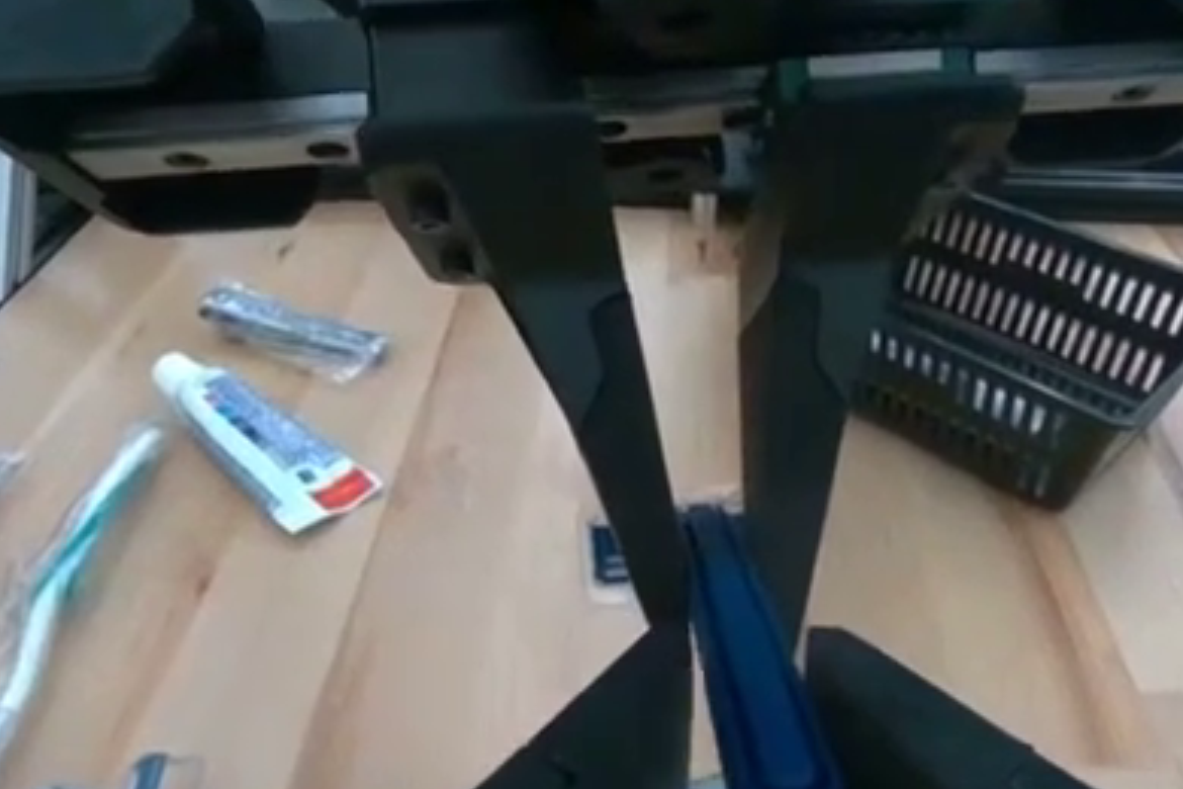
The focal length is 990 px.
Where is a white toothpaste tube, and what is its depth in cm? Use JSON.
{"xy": [286, 462], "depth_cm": 33.1}
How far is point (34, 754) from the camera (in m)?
0.255
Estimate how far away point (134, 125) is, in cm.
12.9
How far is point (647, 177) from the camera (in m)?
0.153
